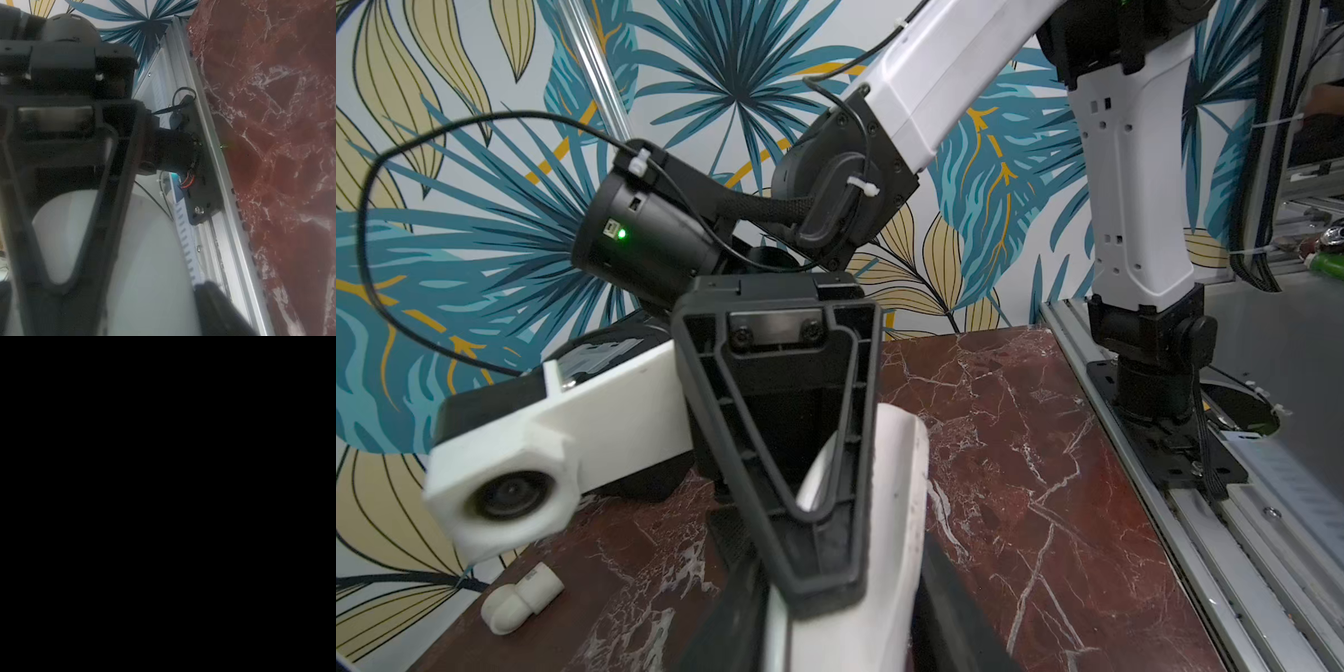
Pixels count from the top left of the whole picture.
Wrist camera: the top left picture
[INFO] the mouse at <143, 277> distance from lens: 0.089 m.
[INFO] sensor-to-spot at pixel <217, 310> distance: 0.091 m.
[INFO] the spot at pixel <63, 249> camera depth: 0.089 m.
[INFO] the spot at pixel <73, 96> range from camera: 0.114 m.
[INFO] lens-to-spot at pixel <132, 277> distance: 0.089 m.
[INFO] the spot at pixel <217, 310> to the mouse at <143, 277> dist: 0.021 m.
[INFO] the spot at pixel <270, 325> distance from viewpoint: 0.351 m.
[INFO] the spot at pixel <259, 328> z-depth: 0.358 m.
